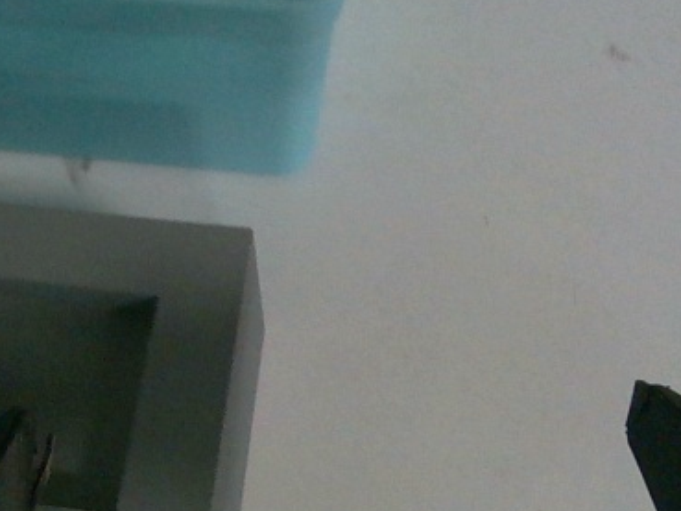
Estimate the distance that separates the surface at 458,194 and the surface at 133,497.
Approximately 17.6 centimetres.
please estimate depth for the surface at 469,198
Approximately 28.5 centimetres.
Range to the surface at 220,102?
Approximately 22.8 centimetres.
